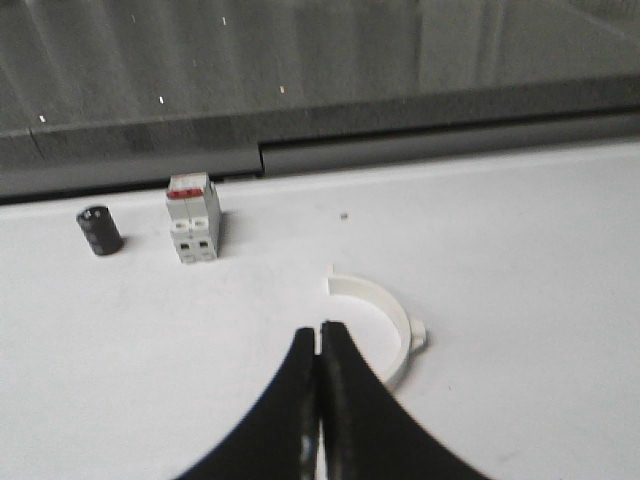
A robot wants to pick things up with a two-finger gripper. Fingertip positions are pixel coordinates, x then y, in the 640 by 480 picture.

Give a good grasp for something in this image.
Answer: [[80, 237], [126, 236]]

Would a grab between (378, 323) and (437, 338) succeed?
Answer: Yes

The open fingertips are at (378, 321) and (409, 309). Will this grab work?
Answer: Yes

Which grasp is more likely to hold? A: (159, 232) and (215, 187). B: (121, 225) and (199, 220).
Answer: A

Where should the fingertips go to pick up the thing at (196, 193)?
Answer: [[162, 213], [222, 208]]

